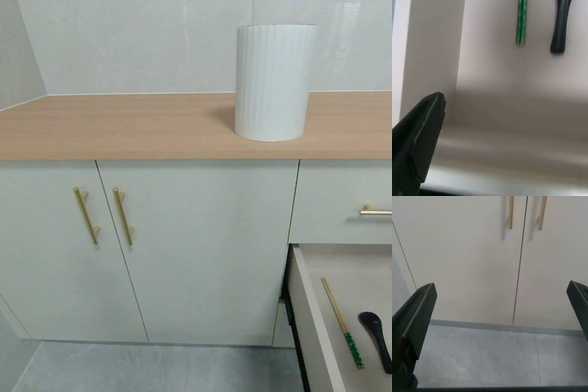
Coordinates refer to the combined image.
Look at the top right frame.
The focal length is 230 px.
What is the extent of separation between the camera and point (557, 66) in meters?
0.354

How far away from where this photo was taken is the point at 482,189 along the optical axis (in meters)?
0.207

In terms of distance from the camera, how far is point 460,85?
0.391 meters

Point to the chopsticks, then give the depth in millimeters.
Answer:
[522,11], 363 millimeters

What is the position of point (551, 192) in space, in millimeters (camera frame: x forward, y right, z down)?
(192, 53, 81)

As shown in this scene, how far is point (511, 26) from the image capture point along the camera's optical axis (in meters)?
0.373

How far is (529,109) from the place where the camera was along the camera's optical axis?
363mm

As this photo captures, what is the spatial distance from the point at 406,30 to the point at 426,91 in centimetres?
7.6

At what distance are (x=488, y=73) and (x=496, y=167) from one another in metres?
0.196

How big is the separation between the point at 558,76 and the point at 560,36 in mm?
60

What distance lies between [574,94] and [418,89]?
22.2cm

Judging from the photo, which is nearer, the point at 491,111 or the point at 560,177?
the point at 560,177

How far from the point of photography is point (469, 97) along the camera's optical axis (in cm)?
38.8

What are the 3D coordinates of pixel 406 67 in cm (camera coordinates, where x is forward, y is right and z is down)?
(25.9, -8.7, -3.2)

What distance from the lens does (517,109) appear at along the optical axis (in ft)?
1.206

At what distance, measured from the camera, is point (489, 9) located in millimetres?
381

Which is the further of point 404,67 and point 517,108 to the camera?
point 517,108
